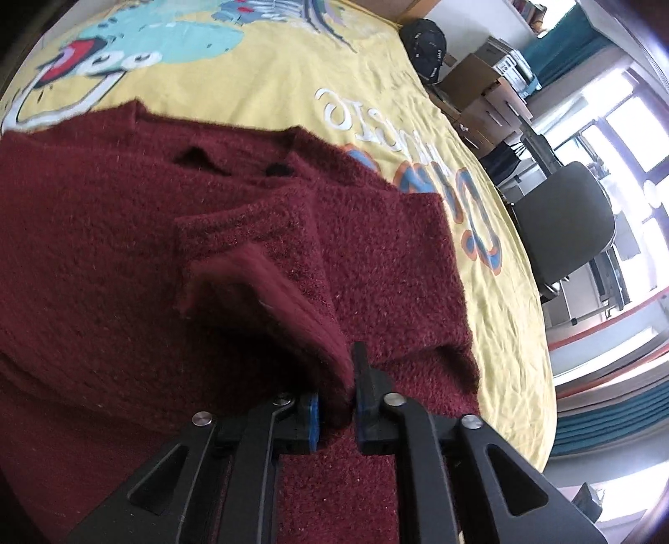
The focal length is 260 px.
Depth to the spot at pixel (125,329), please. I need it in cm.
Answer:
10.9
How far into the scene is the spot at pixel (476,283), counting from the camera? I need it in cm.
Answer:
31.5
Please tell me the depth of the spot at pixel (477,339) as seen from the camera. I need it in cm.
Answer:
27.7
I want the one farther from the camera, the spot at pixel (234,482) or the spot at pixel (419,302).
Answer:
spot at pixel (419,302)
